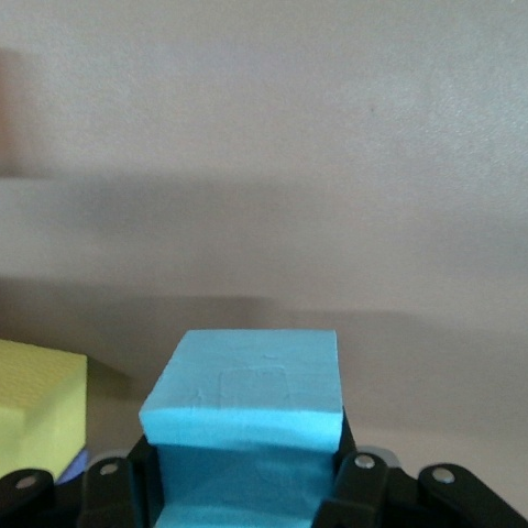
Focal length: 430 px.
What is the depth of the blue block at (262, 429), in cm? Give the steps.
Physical size ≈ 5.6 cm
Opposite edges: (144, 429), (341, 429)
Size in pixels = 341 − 144 = 197 px
Distance = focal length × physical size ÷ size in pixels = 430 × 5.6 ÷ 197 = 12.2 cm
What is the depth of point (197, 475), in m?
0.124
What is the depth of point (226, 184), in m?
0.223
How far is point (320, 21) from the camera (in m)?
0.200
